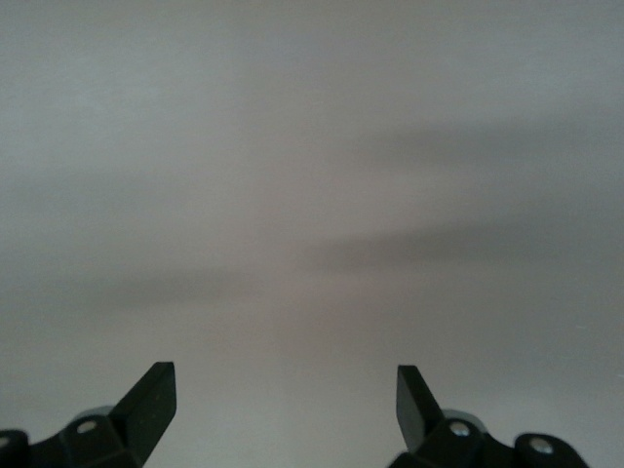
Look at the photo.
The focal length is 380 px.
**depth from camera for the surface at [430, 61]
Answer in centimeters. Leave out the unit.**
29.9

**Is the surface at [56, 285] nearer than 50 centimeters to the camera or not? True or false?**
True

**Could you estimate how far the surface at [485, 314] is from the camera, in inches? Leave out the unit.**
14.5

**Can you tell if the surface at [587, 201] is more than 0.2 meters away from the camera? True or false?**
True

